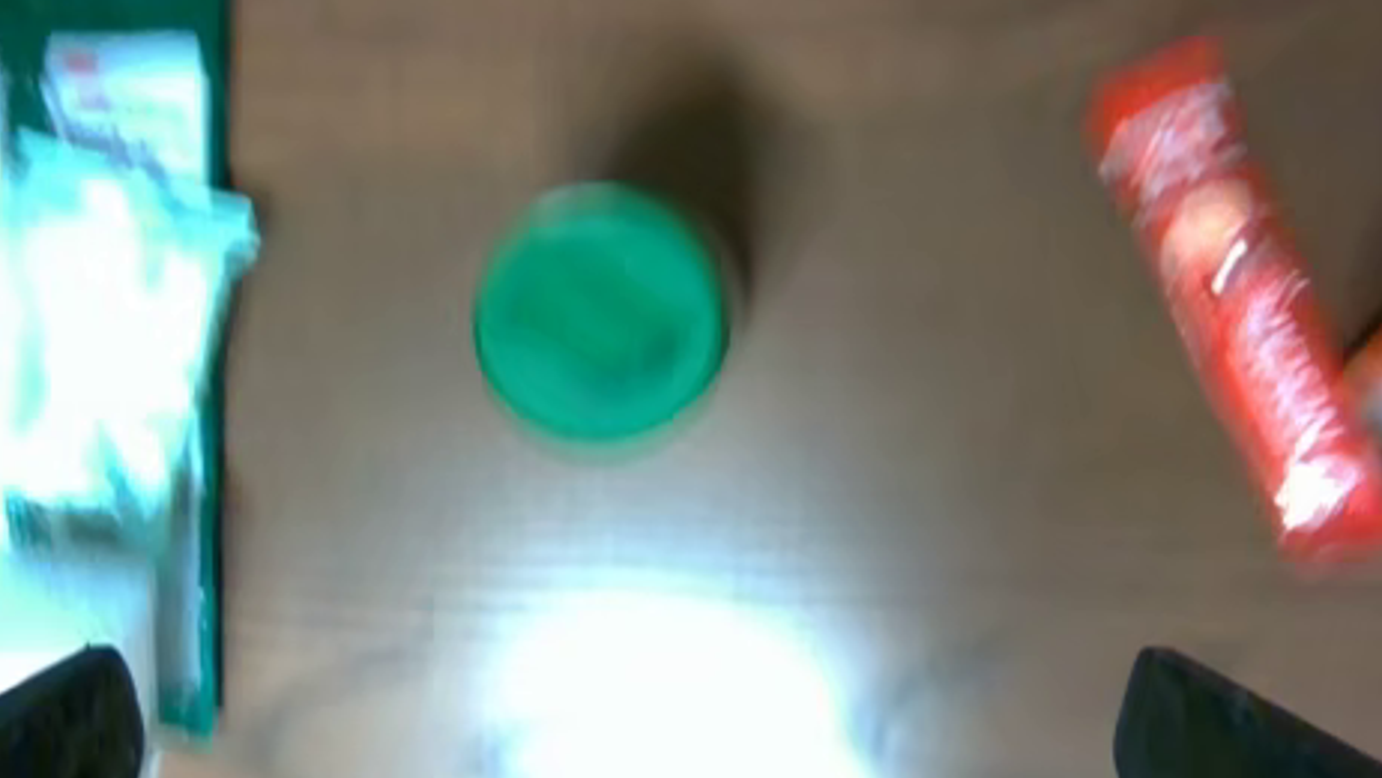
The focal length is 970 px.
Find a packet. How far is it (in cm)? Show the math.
Position in the image: (1168, 133)
Endpoints: (1140, 67), (1350, 553)
Size in the image = sqrt((1350 - 1140)^2 + (553 - 67)^2) = 529 px
True size: about 16.0 cm
Distance from the camera = focal length * true size / size in the image = 970 * 16.0 / 529 = 29.3 cm
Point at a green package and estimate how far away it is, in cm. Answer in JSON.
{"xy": [64, 7], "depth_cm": 35.0}
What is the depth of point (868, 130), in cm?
30.7
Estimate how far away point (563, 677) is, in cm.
35.2
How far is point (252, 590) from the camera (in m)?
0.374
